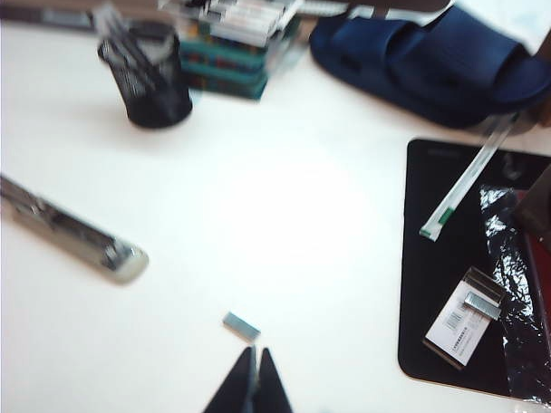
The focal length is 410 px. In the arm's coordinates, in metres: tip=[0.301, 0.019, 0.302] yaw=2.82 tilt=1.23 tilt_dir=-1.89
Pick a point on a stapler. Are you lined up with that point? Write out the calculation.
Stapler: at (73, 236)
Going straight down, the gripper lands: below the image
Error right in the image ≈ -0.209 m
Error up in the image ≈ 0.188 m
Image right, in the arm's axes = (cos(yaw), sin(yaw)) = (cos(2.82), sin(2.82)) = (-0.949, 0.316)
Image up, in the arm's axes = (-sin(yaw), cos(yaw)) = (-0.316, -0.949)
Move = error right × image right + error up × image up = -0.209 × (-0.949, 0.316) + 0.188 × (-0.316, -0.949) = (0.139, -0.244) m
New position = tip + move = (0.301, 0.019) + (0.139, -0.244) = (0.440, -0.225) m
Length of the move = √(0.139² + (-0.244)²) = 0.281 m
Lined up (within 0.02 m)? 0.281 ≥ 0.02, so no
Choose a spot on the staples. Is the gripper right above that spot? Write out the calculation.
Staples: at (242, 326)
Going straight down, the gripper lands: below the image
Error right in the image ≈ -0.039 m
Error up in the image ≈ 0.111 m
Image right, in the arm's axes = (cos(yaw), sin(yaw)) = (cos(2.82), sin(2.82)) = (-0.949, 0.316)
Image up, in the arm's axes = (-sin(yaw), cos(yaw)) = (-0.316, -0.949)
Move = error right × image right + error up × image up = -0.039 × (-0.949, 0.316) + 0.111 × (-0.316, -0.949) = (0.002, -0.118) m
New position = tip + move = (0.301, 0.019) + (0.002, -0.118) = (0.303, -0.099) m
Length of the move = √(0.002² + (-0.118)²) = 0.118 m
Lined up (within 0.02 m)? 0.118 ≥ 0.02, so no
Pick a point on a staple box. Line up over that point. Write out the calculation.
Staple box: at (467, 318)
Going straight down, the gripper lands: below the image
Error right in the image ≈ 0.158 m
Error up in the image ≈ 0.119 m
Image right, in the arm's axes = (cos(yaw), sin(yaw)) = (cos(2.82), sin(2.82)) = (-0.949, 0.316)
Image up, in the arm's axes = (-sin(yaw), cos(yaw)) = (-0.316, -0.949)
Move = error right × image right + error up × image up = 0.158 × (-0.949, 0.316) + 0.119 × (-0.316, -0.949) = (-0.188, -0.063) m
New position = tip + move = (0.301, 0.019) + (-0.188, -0.063) = (0.113, -0.044) m
Length of the move = √((-0.188)² + (-0.063)²) = 0.198 m
Lined up to begin with (within 0.02 m)? 0.198 ≥ 0.02, so no
